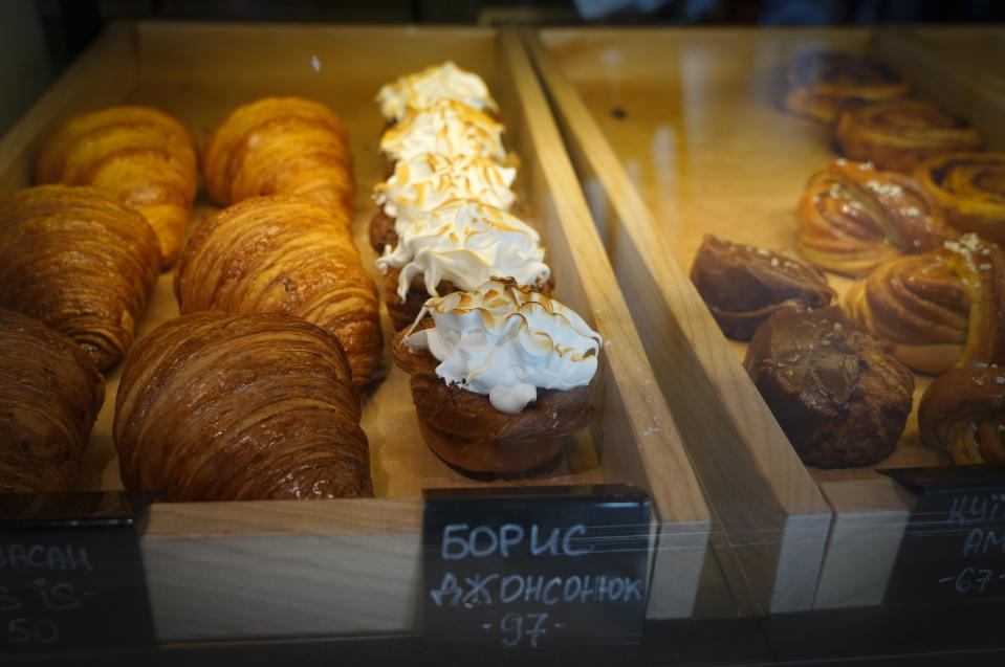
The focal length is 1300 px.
How wide is the golden brown croissant at (239, 413) from the gripper's point of view (cm)? Reply in plain English.
=> Probably around 9.5 cm.
Please tell me how long the chocolate muffin at (829, 387) is. Measure in cm. Reply in plain English.
=> Best guess, 7.9 cm.
Hey, how wide's the chocolate muffin at (829, 387) (cm)? Reply in plain English.
=> It's about 5.6 cm across.
For this image, determine the depth of the golden brown croissant at (239, 413). Measure in cm. Reply in plain English.
=> 50.1 cm or so.
For a two-finger grasp, how wide is the black chalkboard price tag at (534, 567) (cm)? Reply in plain English.
=> 7.7 cm, roughly.
